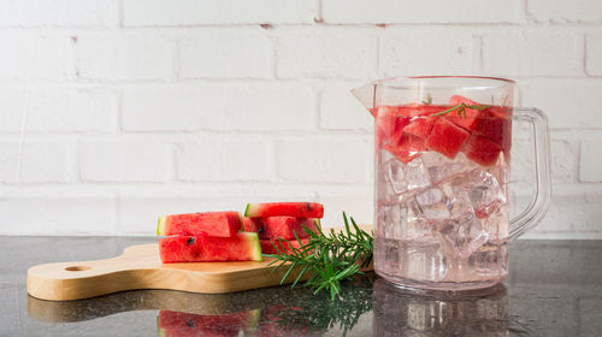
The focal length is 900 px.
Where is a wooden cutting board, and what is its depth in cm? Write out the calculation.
Pixel: (148, 275)
Edge pixels: (28, 279), (370, 267)
Size in pixels = √((370 − 28)² + (279 − 267)²) = 342 px
Physical size ≈ 32.6 cm
Distance from the camera = focal length × physical size / size in pixels = 900 × 32.6 / 342 = 85.8 cm
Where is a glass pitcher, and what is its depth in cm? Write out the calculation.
Pixel: (448, 179)
Edge pixels: (448, 76), (448, 288)
Size in pixels = 288 − 76 = 212 px
Physical size ≈ 19.4 cm
Distance from the camera = focal length × physical size / size in pixels = 900 × 19.4 / 212 = 82.4 cm
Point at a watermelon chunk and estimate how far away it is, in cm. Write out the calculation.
Pixel: (210, 248)
Edge pixels: (159, 249), (260, 247)
Size in pixels = √((260 − 159)² + (249 − 247)²) = 101 px
Physical size ≈ 10.1 cm
Distance from the camera = focal length × physical size / size in pixels = 900 × 10.1 / 101 = 90.0 cm
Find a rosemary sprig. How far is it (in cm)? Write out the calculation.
Pixel: (326, 256)
Edge pixels: (273, 270), (372, 244)
Size in pixels = √((372 − 273)² + (270 − 244)²) = 102 px
Physical size ≈ 10.2 cm
Distance from the camera = focal length × physical size / size in pixels = 900 × 10.2 / 102 = 90.0 cm
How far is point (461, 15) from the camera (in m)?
1.233
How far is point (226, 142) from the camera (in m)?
1.260
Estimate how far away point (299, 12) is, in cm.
125.0
